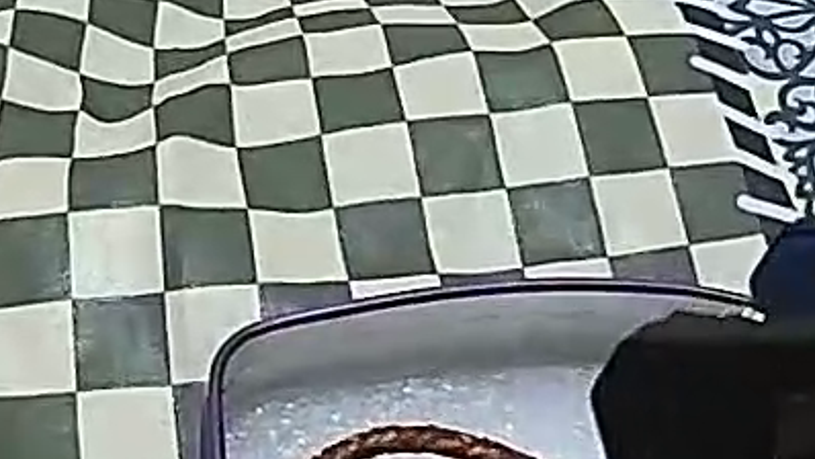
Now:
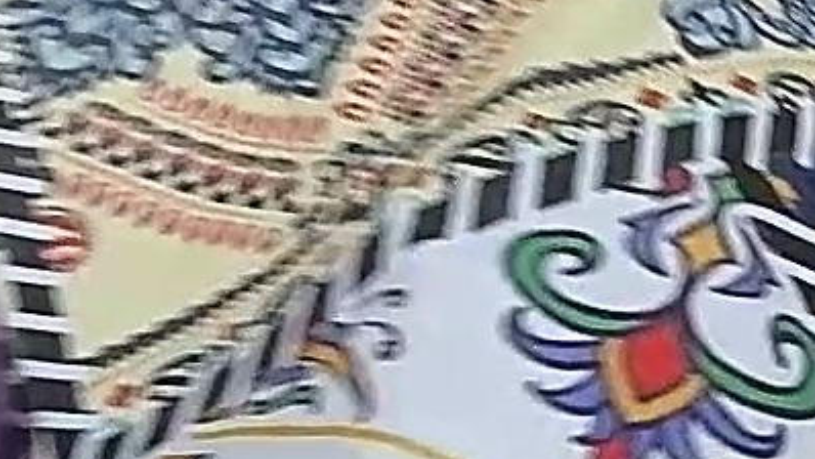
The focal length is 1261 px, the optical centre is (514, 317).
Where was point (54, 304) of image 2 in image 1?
out of view
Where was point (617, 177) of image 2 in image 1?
out of view
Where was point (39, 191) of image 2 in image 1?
out of view
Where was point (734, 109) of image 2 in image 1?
out of view
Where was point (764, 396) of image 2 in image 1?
out of view
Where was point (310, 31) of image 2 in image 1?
out of view
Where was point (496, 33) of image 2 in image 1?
out of view
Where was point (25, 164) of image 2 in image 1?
out of view
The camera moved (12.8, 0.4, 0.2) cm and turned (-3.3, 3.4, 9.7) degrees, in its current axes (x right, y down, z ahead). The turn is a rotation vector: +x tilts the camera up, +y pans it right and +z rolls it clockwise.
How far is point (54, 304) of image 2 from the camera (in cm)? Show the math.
Match in image 1: out of view, so can't triangulate
Estimated depth ≈ 20.3 cm
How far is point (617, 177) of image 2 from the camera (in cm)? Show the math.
Match in image 1: out of view, so can't triangulate
Estimated depth ≈ 18.7 cm
